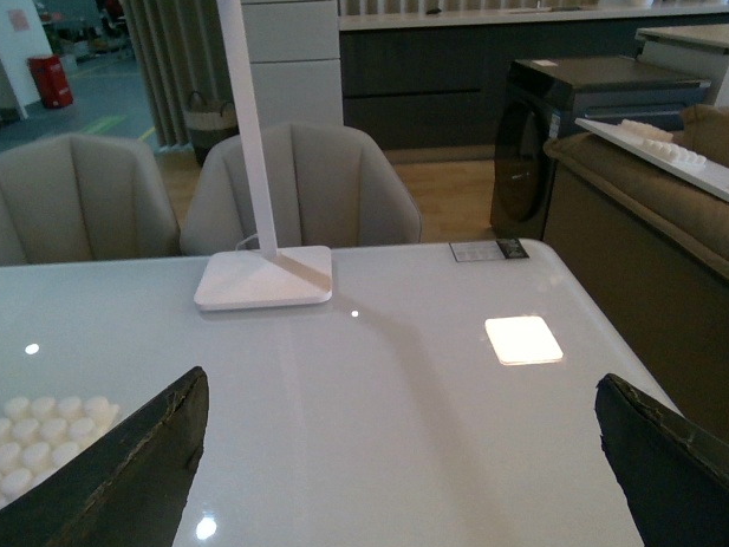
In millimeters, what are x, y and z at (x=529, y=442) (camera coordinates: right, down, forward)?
(186, 190, 524)

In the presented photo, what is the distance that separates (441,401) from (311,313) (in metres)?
0.263

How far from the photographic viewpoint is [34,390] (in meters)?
0.594

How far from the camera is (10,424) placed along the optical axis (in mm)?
526

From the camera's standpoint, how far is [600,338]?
683 mm

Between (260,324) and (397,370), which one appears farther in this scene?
(260,324)

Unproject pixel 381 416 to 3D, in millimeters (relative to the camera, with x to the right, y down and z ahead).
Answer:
(20, 173, 565)

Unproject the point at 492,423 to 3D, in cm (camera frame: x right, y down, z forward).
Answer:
(15.0, 17.7, 55.0)

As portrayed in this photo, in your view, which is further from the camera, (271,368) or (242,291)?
(242,291)

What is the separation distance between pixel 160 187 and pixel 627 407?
1.048 m

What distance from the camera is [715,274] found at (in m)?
1.155

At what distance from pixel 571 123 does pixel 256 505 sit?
1.880 m

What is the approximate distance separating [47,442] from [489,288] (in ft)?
2.128

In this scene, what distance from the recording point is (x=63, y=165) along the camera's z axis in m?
1.003

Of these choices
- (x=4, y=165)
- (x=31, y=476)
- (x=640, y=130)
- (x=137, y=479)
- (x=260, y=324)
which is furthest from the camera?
(x=640, y=130)

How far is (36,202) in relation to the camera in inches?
39.41

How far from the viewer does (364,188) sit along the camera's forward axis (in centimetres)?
107.1

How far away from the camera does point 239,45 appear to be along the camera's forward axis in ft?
2.155

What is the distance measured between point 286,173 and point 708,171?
112.5 centimetres

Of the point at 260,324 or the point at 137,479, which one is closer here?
the point at 137,479

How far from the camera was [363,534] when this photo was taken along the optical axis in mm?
440

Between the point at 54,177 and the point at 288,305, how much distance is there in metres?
0.642

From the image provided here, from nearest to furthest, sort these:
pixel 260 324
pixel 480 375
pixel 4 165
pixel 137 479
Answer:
pixel 137 479 < pixel 480 375 < pixel 260 324 < pixel 4 165
